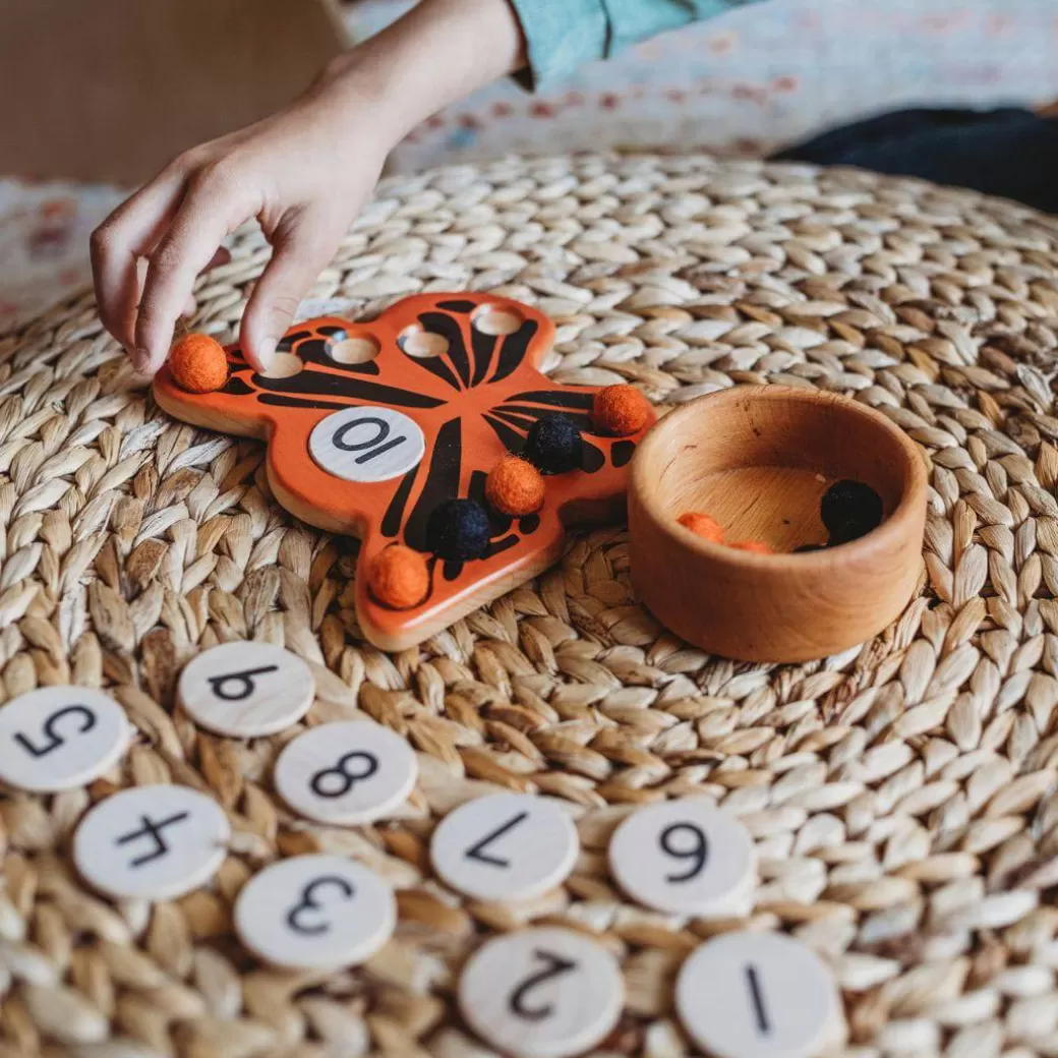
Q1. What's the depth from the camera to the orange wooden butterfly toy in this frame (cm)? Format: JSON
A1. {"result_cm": 64.1}

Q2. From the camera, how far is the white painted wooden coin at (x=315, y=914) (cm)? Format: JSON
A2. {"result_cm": 51.6}

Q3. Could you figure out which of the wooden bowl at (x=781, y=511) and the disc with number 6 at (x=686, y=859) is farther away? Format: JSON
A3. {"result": "wooden bowl"}

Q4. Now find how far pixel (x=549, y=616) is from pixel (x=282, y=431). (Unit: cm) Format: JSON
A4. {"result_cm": 11.4}

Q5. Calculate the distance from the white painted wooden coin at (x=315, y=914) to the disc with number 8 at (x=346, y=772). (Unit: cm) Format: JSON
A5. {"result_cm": 4.8}

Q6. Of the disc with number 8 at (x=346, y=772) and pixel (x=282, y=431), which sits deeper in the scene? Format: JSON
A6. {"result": "pixel (x=282, y=431)"}

